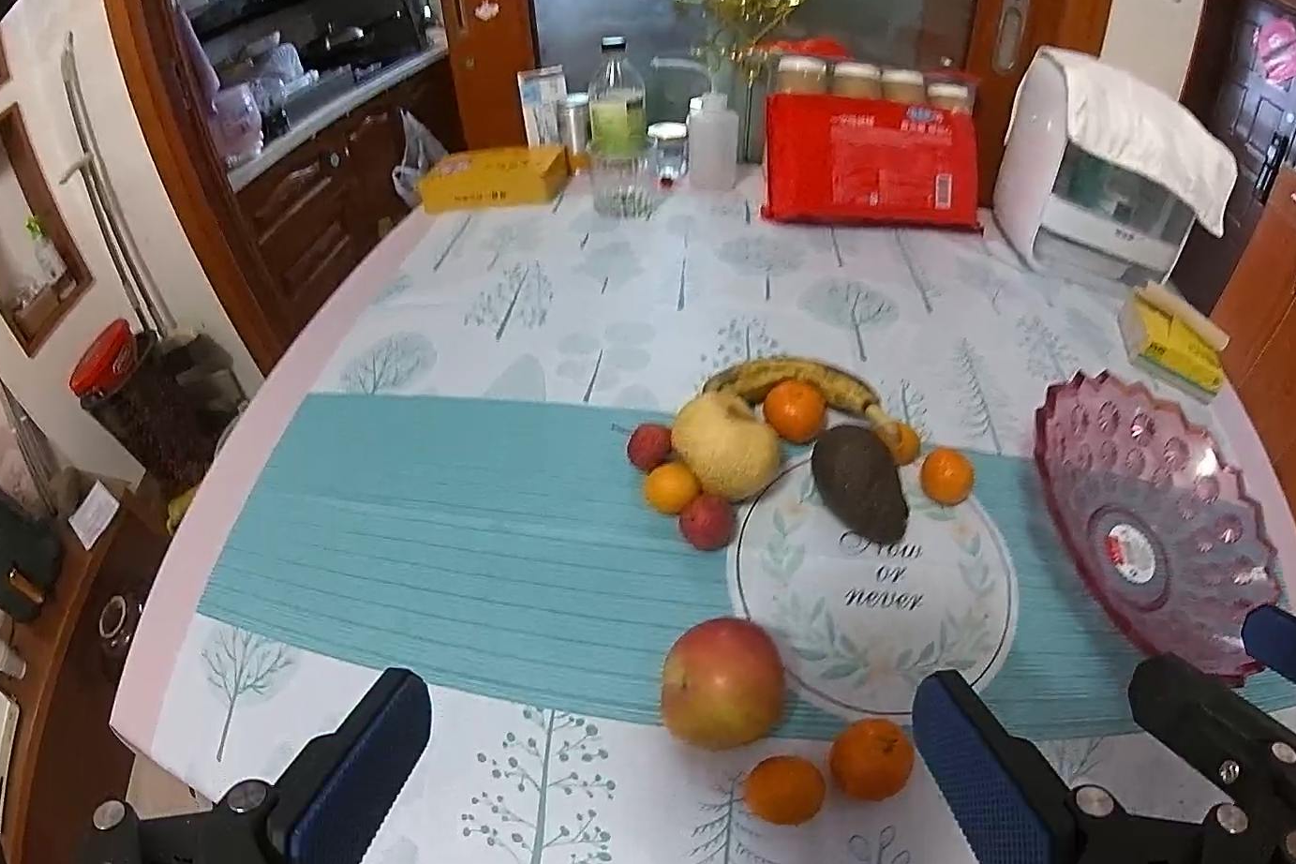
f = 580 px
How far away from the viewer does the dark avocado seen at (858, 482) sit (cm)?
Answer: 33.6 cm, roughly.
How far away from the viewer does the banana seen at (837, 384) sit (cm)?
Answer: 40.6 cm, roughly.
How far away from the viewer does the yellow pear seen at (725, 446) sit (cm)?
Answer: 33.8 cm, roughly.
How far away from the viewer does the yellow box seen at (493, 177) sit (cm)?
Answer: 61.1 cm, roughly.
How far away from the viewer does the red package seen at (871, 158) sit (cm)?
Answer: 53.0 cm, roughly.
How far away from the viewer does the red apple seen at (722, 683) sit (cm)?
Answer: 25.6 cm, roughly.
